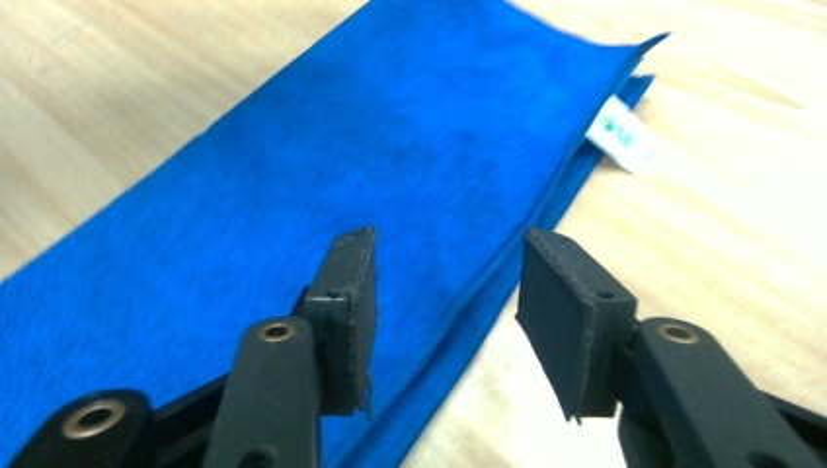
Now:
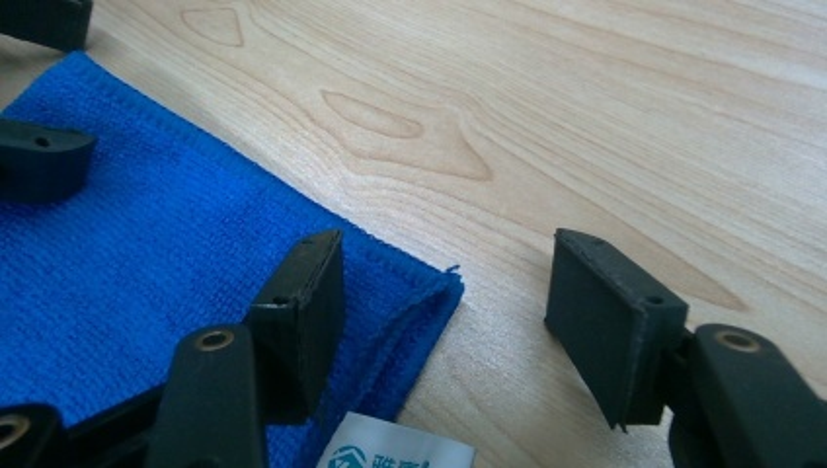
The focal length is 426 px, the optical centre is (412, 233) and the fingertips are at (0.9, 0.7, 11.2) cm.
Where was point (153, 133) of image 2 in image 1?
[443, 7]
